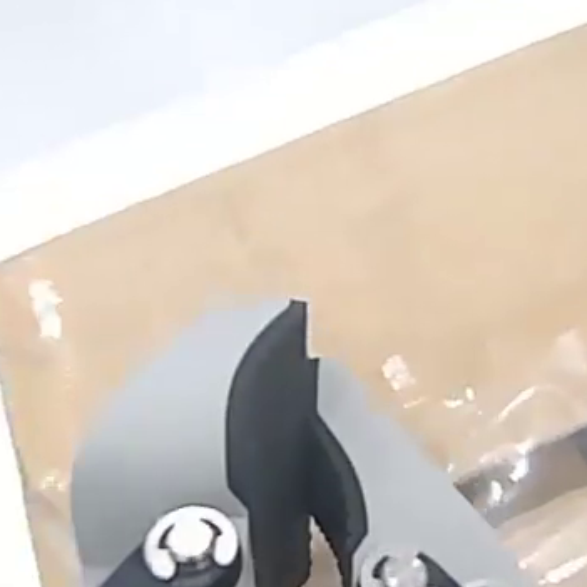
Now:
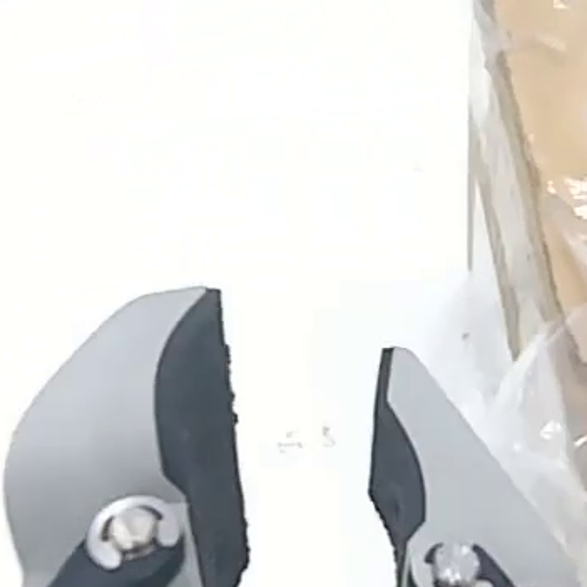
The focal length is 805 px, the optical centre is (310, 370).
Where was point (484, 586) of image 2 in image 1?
on the gripper
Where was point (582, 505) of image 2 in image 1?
out of view
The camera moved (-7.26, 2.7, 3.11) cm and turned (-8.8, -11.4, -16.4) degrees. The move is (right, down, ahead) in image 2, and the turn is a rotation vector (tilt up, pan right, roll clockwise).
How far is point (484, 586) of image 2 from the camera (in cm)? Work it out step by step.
Match in image 1: it moves with the camera, so can't triangulate
Depth by eye: about 8.8 cm
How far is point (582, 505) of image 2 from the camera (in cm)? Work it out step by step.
Match in image 1: out of view, so can't triangulate
Depth by eye: about 14.3 cm
